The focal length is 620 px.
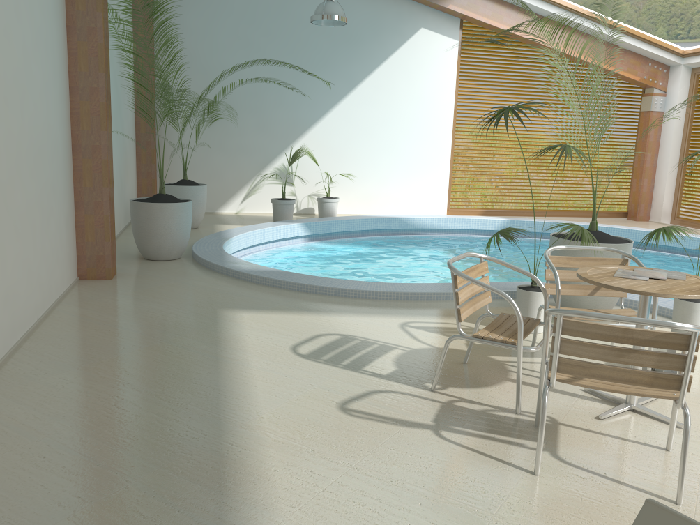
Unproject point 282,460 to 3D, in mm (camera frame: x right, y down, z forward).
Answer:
(-292, 851, 2655)

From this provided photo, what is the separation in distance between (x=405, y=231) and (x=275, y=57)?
3.82 m

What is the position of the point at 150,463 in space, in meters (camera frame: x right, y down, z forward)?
(-0.84, 0.84, 2.59)

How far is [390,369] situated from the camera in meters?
3.78

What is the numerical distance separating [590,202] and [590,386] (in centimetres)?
1648

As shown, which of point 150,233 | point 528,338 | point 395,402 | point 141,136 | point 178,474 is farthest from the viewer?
point 141,136

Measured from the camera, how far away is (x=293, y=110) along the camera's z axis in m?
11.0

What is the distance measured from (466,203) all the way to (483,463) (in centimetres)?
1748

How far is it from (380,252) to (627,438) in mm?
6489

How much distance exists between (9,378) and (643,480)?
10.6 ft

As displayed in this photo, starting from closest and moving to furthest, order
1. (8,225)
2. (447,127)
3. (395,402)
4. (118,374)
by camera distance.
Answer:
1. (395,402)
2. (118,374)
3. (8,225)
4. (447,127)

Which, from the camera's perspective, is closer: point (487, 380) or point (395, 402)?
point (395, 402)

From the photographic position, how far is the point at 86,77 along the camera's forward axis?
17.7ft

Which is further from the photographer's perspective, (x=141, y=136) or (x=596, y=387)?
(x=141, y=136)

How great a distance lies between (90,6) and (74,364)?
3.31 meters

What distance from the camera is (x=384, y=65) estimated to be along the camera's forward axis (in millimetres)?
11223

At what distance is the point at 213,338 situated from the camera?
4222 millimetres

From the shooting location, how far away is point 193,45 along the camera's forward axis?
34.3 ft

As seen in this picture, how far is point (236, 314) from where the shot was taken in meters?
4.81

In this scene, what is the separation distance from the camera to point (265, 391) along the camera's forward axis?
3371 mm

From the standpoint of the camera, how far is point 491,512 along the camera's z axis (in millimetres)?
2338

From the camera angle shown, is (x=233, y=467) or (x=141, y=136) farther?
(x=141, y=136)

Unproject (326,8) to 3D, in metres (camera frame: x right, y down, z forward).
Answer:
(-0.31, -3.35, 8.14)
